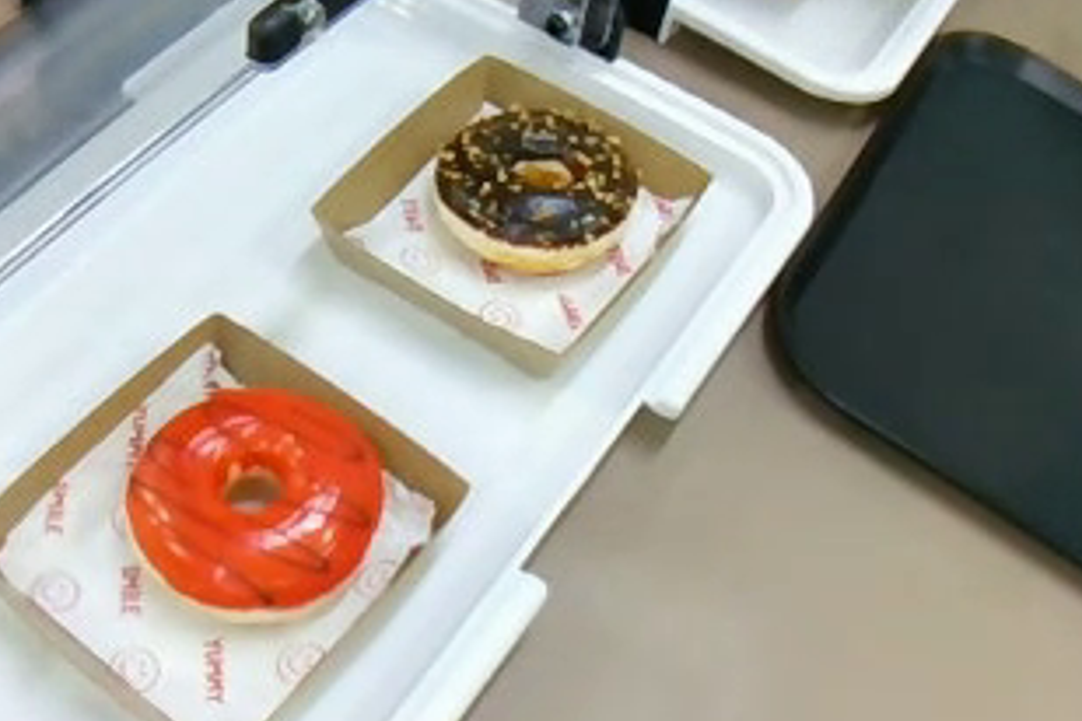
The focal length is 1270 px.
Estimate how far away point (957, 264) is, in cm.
60.1
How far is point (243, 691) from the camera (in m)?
0.452
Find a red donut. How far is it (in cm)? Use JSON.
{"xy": [257, 495], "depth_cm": 46.6}
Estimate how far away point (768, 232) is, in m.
0.568
